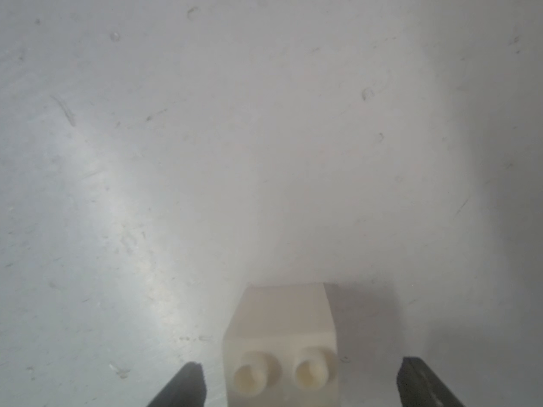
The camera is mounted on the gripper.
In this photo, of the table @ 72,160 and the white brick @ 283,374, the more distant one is the table.
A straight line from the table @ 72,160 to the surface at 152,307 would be 6 centimeters long.
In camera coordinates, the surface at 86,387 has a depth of 11 centimeters.
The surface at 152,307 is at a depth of 11 centimeters.
